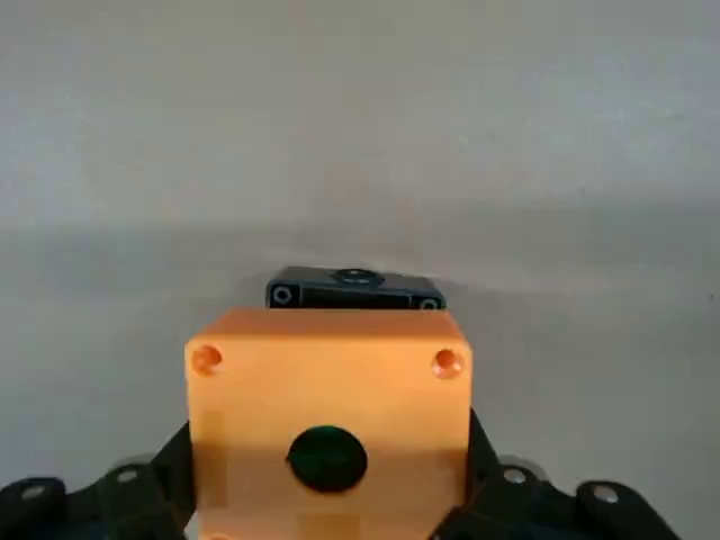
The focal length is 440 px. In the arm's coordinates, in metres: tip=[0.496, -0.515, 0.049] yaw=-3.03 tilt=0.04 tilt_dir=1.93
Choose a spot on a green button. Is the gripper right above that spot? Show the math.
Green button: at (325, 459)
Going straight down, the gripper lands at: (338, 417)
Gap right in the image ≈ -0.001 m
Gap up in the image ≈ 0.008 m, after correcting for the viewing angle (in raw pixels, the point is below the landing spot)
Image right, in the arm's axes = (cos(yaw), sin(yaw)) = (cos(-3.03), sin(-3.03)) = (-0.994, -0.111)
Image up, in the arm's axes = (-sin(yaw), cos(yaw)) = (0.111, -0.994)
Move = gap right × image right + gap up × image up = -0.001 × (-0.994, -0.111) + 0.008 × (0.111, -0.994) = (0.002, -0.008) m
Goal = tip + move = (0.496, -0.515) + (0.002, -0.008) = (0.498, -0.523) m
Distance to move = √(0.002² + (-0.008)²) = 0.008 m
Lined up (within 0.02 m)? 0.008 < 0.02, so yes
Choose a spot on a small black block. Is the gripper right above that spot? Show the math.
Small black block: at (354, 291)
Going straight down, the gripper lands at: (338, 417)
Gap right in the image ≈ 0.006 m
Gap up in the image ≈ 0.042 m
Image right, in the arm's axes = (cos(yaw), sin(yaw)) = (cos(-3.03), sin(-3.03)) = (-0.994, -0.111)
Image up, in the arm's axes = (-sin(yaw), cos(yaw)) = (0.111, -0.994)
Move = gap right × image right + gap up × image up = 0.006 × (-0.994, -0.111) + 0.042 × (0.111, -0.994) = (-0.001, -0.042) m
Goal = tip + move = (0.496, -0.515) + (-0.001, -0.042) = (0.495, -0.557) m
Distance to move = √((-0.001)² + (-0.042)²) = 0.042 m
Lined up (within 0.02 m)? 0.042 ≥ 0.02, so no
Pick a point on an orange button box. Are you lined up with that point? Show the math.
Orange button box: at (325, 370)
Going straight down, the gripper lands at: (338, 417)
Gap right in the image ≈ -0.001 m
Gap up in the image ≈ 0.033 m
Image right, in the arm's axes = (cos(yaw), sin(yaw)) = (cos(-3.03), sin(-3.03)) = (-0.994, -0.111)
Image up, in the arm's axes = (-sin(yaw), cos(yaw)) = (0.111, -0.994)
Move = gap right × image right + gap up × image up = -0.001 × (-0.994, -0.111) + 0.033 × (0.111, -0.994) = (0.005, -0.033) m
Goal = tip + move = (0.496, -0.515) + (0.005, -0.033) = (0.501, -0.548) m
Distance to move = √(0.005² + (-0.033)²) = 0.033 m
Lined up (within 0.02 m)? 0.033 ≥ 0.02, so no
